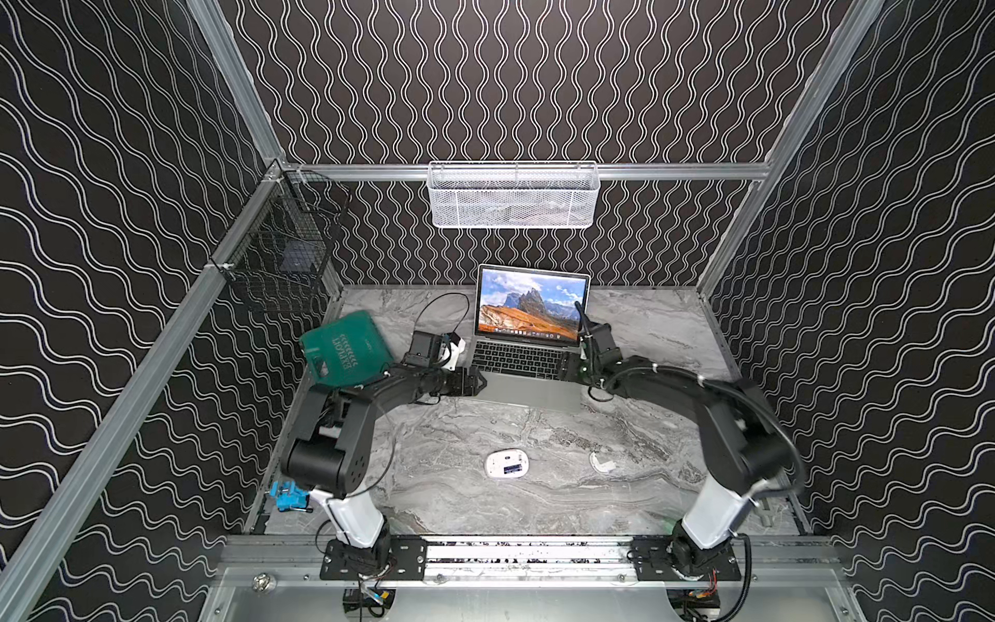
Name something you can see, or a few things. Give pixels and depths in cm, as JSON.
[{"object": "white wire mesh basket", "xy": [461, 195], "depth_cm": 104.8}, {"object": "black wire basket", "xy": [285, 243], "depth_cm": 99.8}]
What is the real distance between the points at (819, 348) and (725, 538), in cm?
45.7
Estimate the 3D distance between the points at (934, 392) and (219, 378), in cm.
121.0
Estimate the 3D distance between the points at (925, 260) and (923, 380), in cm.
71.0
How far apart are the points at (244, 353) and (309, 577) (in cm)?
46.9
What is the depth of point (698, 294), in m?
1.24
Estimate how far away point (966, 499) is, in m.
0.54
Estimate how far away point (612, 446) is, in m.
0.91
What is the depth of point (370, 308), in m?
1.19
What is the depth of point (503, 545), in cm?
78.5
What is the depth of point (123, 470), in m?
0.55
